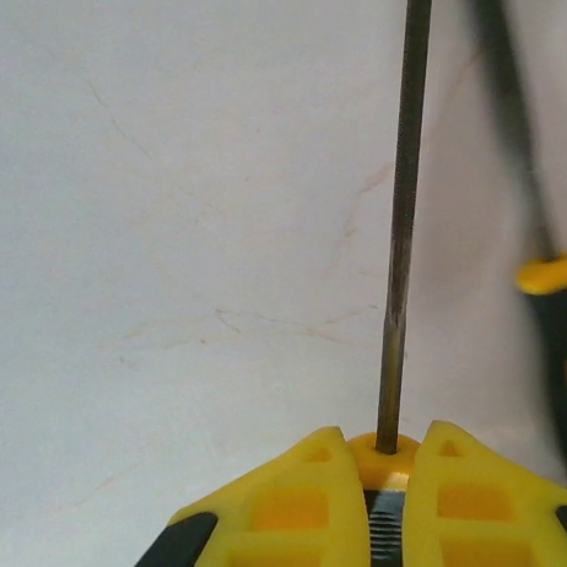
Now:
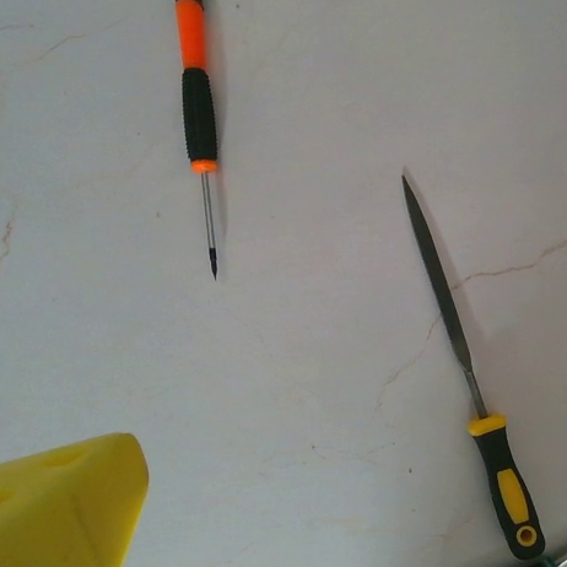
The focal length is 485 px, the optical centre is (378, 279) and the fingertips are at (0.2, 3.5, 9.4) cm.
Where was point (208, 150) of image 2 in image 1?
out of view
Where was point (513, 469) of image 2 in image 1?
out of view
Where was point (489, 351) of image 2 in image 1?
out of view
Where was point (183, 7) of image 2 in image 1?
out of view
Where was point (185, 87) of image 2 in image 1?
out of view
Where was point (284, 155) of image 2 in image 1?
out of view
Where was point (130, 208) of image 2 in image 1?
out of view
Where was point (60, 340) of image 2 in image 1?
out of view
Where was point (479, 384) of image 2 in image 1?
[548, 196]
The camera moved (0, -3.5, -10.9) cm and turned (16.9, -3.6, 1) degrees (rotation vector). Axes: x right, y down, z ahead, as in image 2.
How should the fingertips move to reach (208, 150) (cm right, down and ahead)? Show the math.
In image 1: out of view, so can't triangulate
Estimated depth ≈ 21.5 cm
Right of the camera = (x - centre x) · depth / focal length = (208 - 378) · 21.5 / 485 = -7.5 cm
Down from the camera = (y - centre y) · depth / focal length = (150 - 279) · 21.5 / 485 = -5.7 cm
From the fingertips = (right, down, depth) - fingertips = (-7.5, -5.7, 21.5) - (0.2, 3.5, 9.4) = (-7.7, -9.2, 12.1) cm
Would closing now pinch that exact spot? no
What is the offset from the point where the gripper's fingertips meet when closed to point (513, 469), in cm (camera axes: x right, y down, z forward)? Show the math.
In image 1: out of view, so can't triangulate
Estimated depth ≈ 20.5 cm
Right of the camera = (x - centre x) · depth / focal length = (513 - 378) · 20.5 / 485 = 5.7 cm
Down from the camera = (y - centre y) · depth / focal length = (469 - 279) · 20.5 / 485 = 8.0 cm
From the fingertips = (right, down, depth) - fingertips = (5.7, 8.0, 20.5) - (0.2, 3.5, 9.4) = (5.5, 4.5, 11.1) cm
Would closing now pinch that exact spot? no
